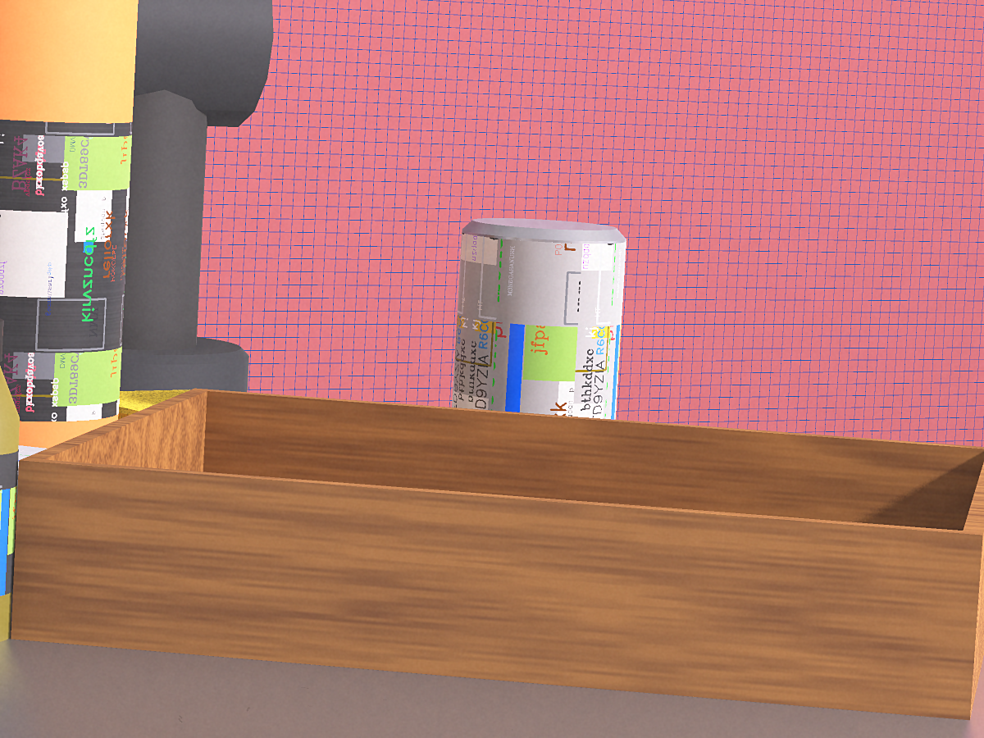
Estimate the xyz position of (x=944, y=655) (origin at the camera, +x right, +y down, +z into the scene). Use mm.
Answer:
(140, 88, 1215)

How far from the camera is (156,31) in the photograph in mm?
1829

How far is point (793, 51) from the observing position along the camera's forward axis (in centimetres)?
470.4

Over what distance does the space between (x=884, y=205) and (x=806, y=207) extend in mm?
119

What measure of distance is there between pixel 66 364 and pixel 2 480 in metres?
0.268

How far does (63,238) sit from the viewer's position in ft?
4.942

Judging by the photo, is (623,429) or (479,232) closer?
(623,429)

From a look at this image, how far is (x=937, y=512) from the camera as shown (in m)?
1.448

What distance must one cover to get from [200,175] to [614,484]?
0.465 metres

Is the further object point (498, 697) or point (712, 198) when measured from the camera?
point (712, 198)

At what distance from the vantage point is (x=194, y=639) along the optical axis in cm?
125.2

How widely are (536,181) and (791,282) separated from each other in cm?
39.2

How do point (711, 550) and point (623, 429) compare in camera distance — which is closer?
point (711, 550)

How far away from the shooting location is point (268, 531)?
124.5 cm

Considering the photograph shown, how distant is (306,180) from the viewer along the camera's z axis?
4.364 metres

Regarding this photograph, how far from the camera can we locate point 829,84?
4.739 meters

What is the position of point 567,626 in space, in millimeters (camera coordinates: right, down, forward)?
(23, 81, 1233)
